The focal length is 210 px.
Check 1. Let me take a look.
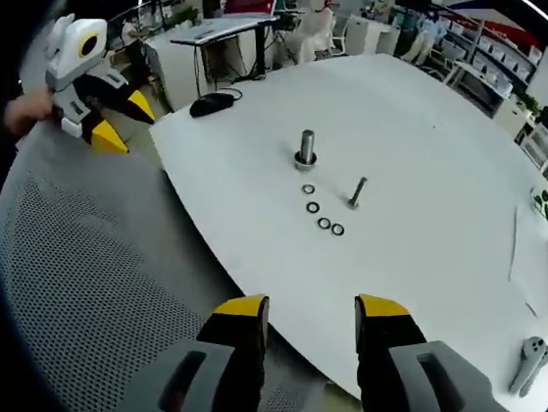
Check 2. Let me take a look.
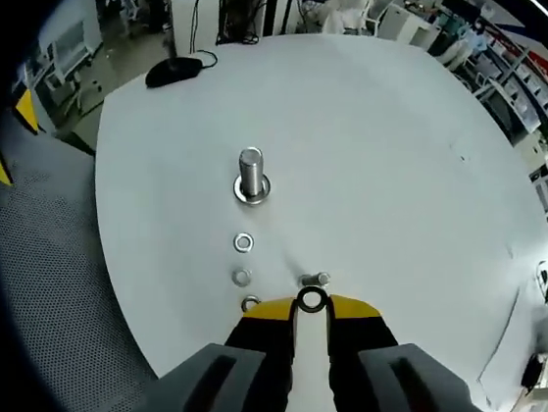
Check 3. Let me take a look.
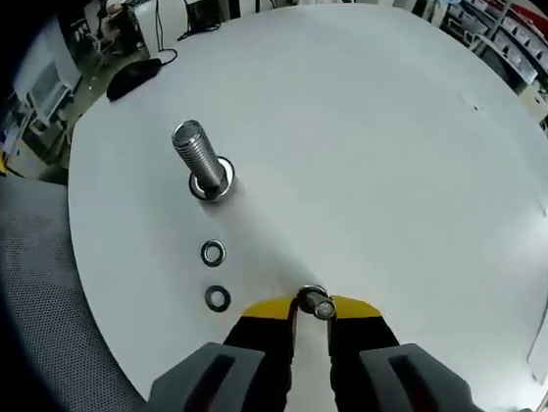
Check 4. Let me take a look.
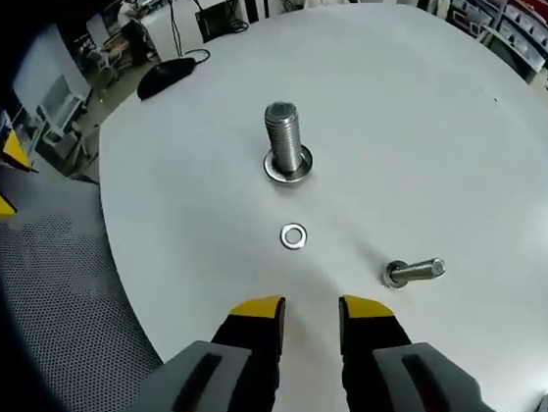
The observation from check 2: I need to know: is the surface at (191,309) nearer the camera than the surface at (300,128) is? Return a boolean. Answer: True
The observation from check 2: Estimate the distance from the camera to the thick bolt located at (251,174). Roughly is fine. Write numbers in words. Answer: Seven inches.
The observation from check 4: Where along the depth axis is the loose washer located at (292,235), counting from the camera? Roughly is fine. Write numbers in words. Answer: Six inches.
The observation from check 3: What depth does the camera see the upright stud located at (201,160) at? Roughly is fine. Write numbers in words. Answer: Five inches.
